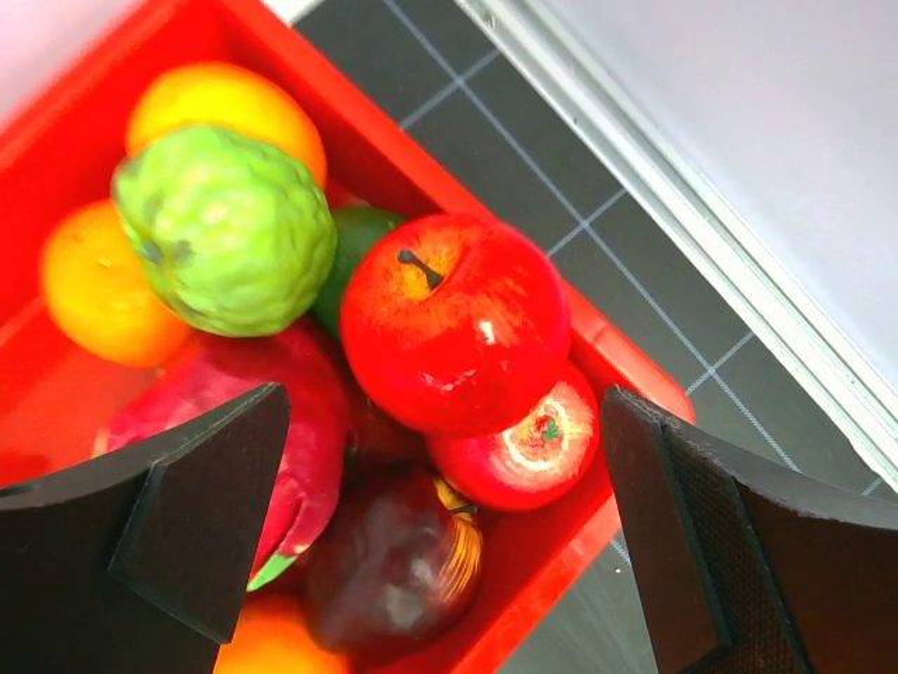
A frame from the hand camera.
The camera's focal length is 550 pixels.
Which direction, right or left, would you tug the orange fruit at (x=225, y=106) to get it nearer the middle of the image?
Right
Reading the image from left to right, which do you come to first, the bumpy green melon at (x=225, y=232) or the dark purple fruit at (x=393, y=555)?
The bumpy green melon
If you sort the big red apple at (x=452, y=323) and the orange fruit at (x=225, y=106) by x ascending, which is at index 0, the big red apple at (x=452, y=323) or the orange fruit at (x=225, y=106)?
The orange fruit
